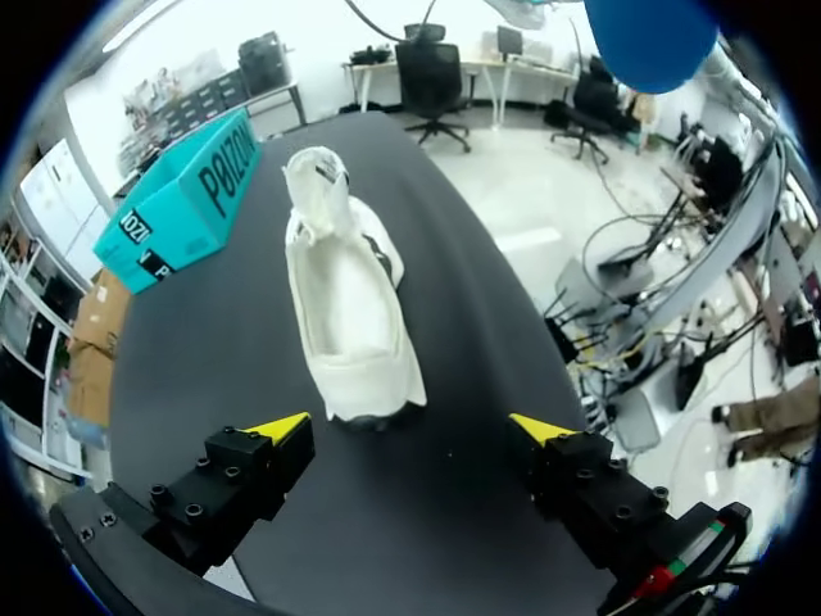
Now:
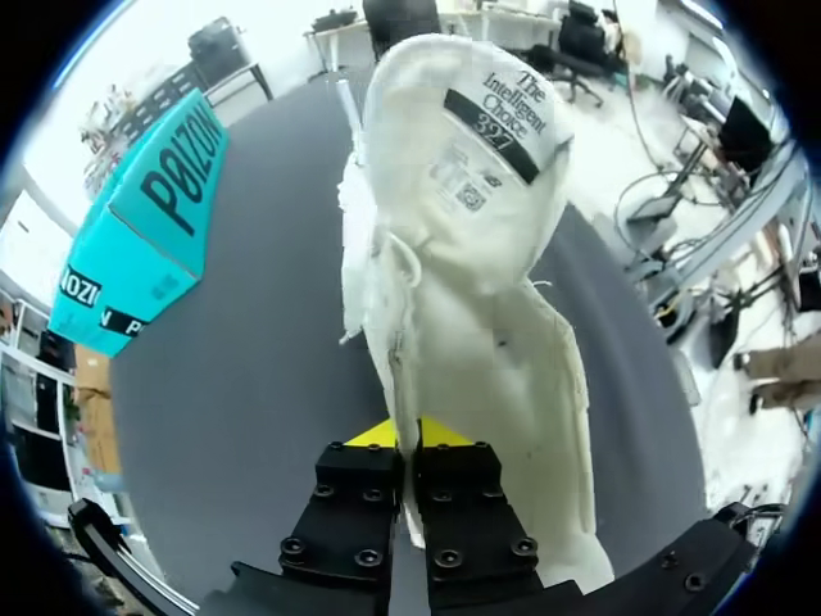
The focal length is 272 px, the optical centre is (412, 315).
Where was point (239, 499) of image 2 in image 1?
[205, 385]
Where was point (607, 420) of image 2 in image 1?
[466, 364]
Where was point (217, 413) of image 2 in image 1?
[212, 327]
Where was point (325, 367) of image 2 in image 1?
[287, 302]
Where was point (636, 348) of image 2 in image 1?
[506, 320]
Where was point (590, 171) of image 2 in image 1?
[582, 224]
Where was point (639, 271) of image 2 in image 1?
[607, 314]
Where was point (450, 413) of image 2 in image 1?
hidden
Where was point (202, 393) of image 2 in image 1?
[205, 315]
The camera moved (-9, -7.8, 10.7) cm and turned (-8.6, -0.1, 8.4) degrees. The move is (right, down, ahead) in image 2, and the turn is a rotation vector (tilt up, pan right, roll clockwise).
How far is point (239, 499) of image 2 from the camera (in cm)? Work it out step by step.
Match in image 1: (205, 385)
Lens distortion: too large to triangulate
Depth ≈ 15.9 cm
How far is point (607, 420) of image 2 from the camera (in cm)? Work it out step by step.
Match in image 1: (466, 364)
Lens distortion: too large to triangulate
Depth ≈ 15.4 cm
